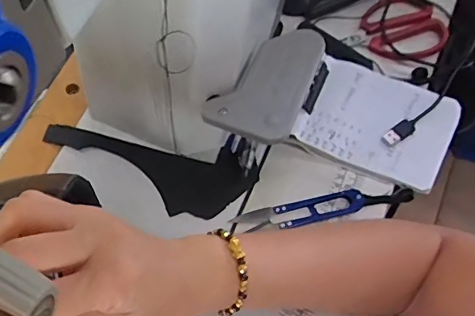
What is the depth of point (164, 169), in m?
0.46
